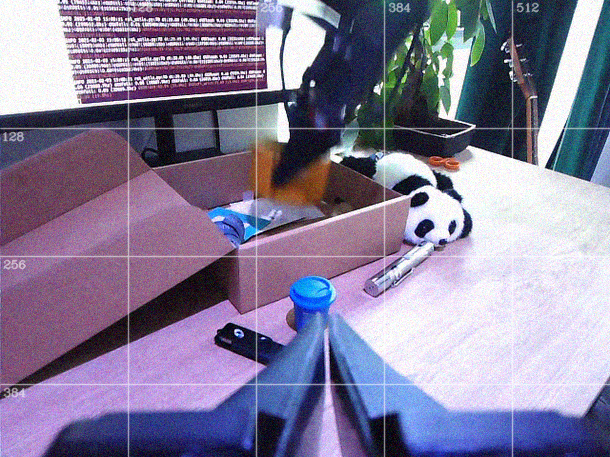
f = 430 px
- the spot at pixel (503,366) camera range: 34.1 cm
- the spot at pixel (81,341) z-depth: 29.3 cm
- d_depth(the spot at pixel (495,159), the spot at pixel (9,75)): 38.5 cm
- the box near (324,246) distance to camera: 39.9 cm
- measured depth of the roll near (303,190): 46.5 cm
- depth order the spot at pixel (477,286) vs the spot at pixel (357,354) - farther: the spot at pixel (477,286)
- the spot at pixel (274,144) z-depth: 44.5 cm
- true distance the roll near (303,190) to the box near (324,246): 9.1 cm
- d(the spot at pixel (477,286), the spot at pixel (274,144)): 25.2 cm
